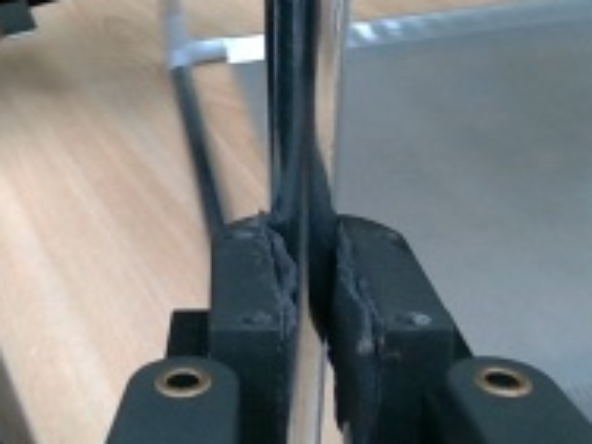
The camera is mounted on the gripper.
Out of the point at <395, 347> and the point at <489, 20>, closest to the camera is the point at <395, 347>.
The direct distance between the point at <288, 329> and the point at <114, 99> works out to 275 mm.
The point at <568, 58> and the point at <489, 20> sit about 55 mm from each other.
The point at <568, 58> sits 352 mm from the camera.
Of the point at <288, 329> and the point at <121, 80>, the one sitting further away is the point at <121, 80>.
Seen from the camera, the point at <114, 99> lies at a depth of 333 mm.
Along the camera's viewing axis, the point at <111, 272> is 237 mm out.
